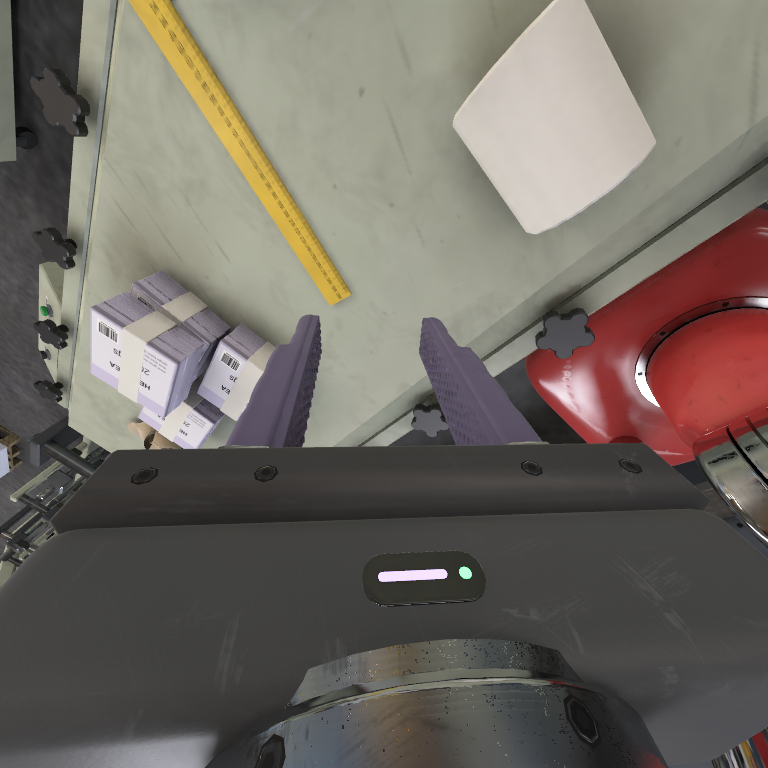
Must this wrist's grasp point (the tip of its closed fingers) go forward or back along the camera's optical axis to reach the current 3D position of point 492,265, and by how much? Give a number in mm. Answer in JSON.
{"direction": "forward", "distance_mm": 130}

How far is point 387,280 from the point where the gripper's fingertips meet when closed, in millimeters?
189

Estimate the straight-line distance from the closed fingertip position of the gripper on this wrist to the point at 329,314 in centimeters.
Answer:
23.0

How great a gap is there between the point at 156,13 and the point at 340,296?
0.279m

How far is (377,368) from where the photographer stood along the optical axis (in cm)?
44.9

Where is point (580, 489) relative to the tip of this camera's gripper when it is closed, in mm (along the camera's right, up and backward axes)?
(49, -52, 134)

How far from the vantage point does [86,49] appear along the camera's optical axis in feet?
1.170

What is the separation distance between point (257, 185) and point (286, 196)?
3.3 centimetres

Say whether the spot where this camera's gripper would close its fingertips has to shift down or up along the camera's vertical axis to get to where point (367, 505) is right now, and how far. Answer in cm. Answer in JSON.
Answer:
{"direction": "down", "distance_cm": 5.3}

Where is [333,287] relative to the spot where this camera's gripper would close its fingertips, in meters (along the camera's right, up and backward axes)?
(-0.051, 0.083, -0.188)

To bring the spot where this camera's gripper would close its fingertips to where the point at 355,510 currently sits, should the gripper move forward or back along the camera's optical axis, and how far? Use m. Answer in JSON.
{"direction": "back", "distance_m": 0.142}

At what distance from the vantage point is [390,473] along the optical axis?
73mm

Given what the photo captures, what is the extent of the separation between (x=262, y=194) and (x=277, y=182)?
23 mm

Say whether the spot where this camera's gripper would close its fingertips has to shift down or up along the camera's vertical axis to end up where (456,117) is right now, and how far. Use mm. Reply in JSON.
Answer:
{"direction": "up", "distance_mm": 148}

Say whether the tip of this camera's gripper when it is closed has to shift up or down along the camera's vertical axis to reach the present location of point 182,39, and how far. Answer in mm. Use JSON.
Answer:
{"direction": "up", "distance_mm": 269}

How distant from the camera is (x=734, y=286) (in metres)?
0.382

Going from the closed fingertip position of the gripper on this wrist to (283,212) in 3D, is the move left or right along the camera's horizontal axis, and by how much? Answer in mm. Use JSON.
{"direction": "left", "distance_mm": 99}

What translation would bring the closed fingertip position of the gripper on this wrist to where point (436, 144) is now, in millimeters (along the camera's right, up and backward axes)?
(53, 177, -85)

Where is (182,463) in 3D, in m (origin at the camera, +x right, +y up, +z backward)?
(-0.043, -0.017, -0.072)

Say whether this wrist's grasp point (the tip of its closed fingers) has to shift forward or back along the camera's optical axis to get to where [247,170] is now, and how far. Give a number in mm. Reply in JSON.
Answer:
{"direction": "forward", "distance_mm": 137}
